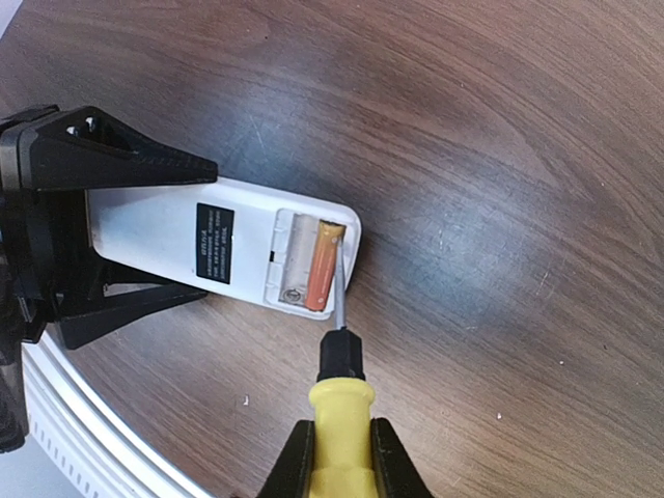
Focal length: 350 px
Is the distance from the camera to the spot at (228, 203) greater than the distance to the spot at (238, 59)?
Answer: No
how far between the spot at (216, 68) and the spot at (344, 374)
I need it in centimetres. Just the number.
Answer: 18.7
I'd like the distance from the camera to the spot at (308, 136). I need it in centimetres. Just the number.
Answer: 17.5
